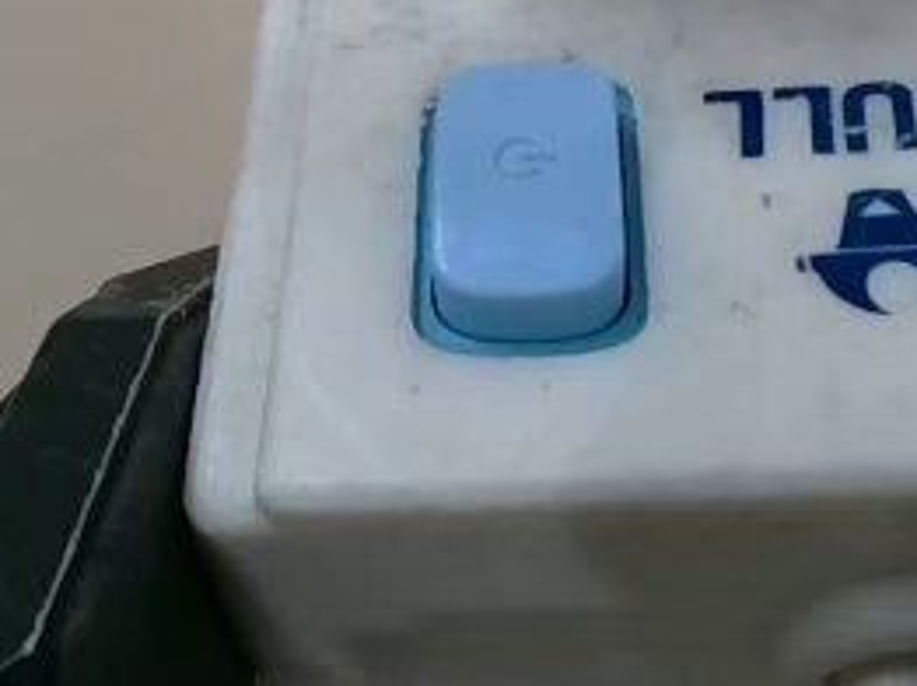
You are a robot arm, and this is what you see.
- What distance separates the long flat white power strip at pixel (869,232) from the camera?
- 3.1in
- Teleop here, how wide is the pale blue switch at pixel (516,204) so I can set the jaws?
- 0.5in
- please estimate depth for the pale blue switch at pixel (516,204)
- 3.0in
